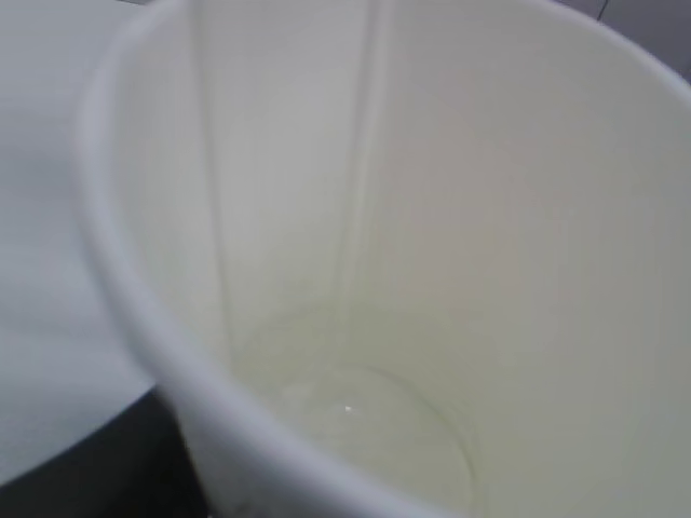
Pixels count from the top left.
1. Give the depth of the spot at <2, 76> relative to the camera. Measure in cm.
It's roughly 31.2 cm from the lens.
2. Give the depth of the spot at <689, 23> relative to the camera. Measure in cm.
It's roughly 53.5 cm from the lens.
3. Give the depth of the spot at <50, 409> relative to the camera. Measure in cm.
It's roughly 17.6 cm from the lens.
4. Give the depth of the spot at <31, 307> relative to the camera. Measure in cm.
It's roughly 20.3 cm from the lens.
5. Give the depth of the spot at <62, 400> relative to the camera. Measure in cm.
It's roughly 17.8 cm from the lens.
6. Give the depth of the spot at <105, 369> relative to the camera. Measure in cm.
It's roughly 18.9 cm from the lens.
